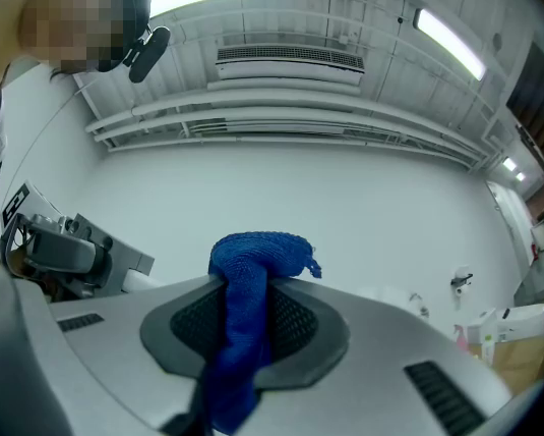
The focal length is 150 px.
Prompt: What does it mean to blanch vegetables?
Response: Boil briefly, then cool in ice water.

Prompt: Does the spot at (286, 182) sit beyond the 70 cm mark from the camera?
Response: yes

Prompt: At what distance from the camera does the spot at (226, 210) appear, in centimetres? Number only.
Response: 110.0

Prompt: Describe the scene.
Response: A grey and black gripper holds a crumpled blue cloth in the foreground. Behind it is a plain white wall, with pipes, a vent and bright lights overhead. Part of a person with a blurred face shows at the top left, and other equipment is at the sides.

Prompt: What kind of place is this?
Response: It is an indoor room with white walls and exposed pipes along a white ceiling.

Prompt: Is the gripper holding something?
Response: Yes, a blue cloth.

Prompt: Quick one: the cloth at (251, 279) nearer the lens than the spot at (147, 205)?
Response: yes

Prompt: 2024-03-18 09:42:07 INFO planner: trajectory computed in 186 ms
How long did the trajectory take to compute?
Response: 186 ms

